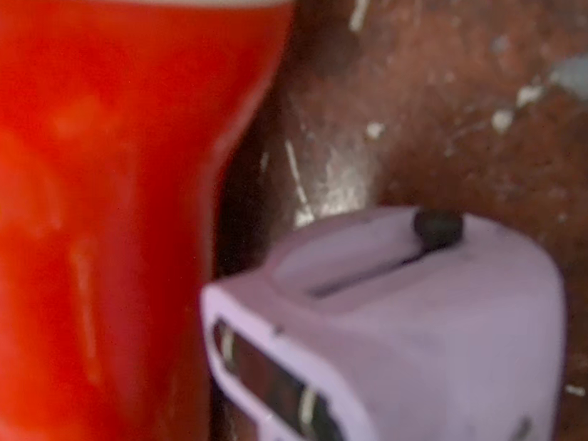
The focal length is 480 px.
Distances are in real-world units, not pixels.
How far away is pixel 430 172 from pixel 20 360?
5.4 centimetres

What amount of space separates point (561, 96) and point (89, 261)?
5.7 centimetres

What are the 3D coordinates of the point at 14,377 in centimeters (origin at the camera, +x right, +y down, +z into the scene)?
(-3.1, 1.7, 6.1)

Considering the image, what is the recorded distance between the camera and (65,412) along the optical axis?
0.063 meters

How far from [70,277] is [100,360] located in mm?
11

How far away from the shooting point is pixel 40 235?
54 mm

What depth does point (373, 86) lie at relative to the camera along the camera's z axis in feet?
0.221

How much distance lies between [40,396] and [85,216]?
2.3 centimetres

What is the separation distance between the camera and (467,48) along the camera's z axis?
0.198 ft

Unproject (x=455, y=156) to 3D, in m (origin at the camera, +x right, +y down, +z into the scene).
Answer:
(0.023, -0.008, 0.065)

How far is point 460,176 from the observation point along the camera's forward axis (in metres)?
0.065

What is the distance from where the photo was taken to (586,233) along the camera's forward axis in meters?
0.060

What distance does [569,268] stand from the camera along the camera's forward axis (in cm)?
6.2

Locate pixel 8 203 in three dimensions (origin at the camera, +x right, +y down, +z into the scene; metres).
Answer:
(-0.026, -0.001, 0.052)

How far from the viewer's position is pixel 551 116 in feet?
0.190

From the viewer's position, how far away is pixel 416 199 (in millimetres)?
69
